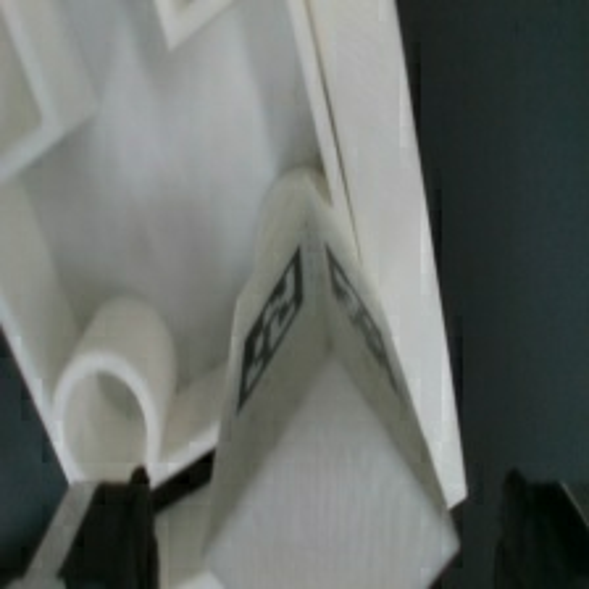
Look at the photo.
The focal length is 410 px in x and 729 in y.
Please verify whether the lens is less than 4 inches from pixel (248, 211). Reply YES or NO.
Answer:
NO
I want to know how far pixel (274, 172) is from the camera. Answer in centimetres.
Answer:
It's 14.3 centimetres away.
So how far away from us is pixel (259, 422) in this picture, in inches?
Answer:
Roughly 2.9 inches from the viewpoint.
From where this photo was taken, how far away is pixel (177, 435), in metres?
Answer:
Its depth is about 0.142 metres.
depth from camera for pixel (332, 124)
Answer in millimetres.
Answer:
Close to 115 millimetres.
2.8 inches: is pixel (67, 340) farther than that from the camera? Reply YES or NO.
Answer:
YES
